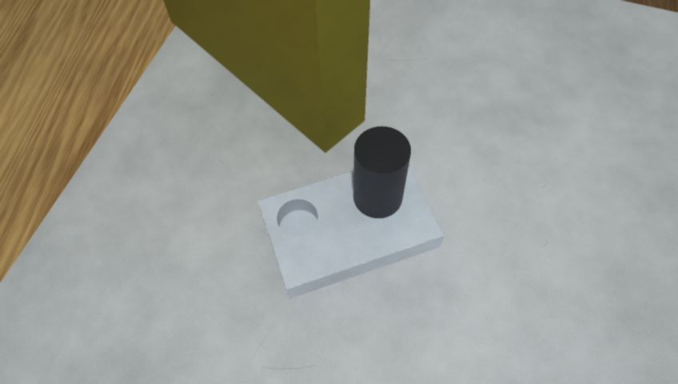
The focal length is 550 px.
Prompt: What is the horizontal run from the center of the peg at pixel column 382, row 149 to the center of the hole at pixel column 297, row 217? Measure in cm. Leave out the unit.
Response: 5.2

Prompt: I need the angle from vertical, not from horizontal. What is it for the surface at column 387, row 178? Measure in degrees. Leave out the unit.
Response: 0

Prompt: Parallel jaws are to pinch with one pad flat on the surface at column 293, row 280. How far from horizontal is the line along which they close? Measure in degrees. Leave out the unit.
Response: 90

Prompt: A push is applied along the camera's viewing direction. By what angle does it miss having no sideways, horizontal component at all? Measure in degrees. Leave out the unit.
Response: 29

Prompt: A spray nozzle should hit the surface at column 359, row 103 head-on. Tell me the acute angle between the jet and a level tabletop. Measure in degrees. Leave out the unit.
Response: 0

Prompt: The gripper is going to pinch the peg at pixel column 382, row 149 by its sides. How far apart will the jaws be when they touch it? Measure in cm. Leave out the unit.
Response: 3.1

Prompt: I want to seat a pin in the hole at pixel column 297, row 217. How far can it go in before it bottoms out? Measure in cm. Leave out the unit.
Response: 1.5

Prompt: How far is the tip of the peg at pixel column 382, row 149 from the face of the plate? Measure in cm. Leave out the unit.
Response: 5.3

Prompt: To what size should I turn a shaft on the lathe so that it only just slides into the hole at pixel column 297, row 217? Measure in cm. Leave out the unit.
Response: 2.6

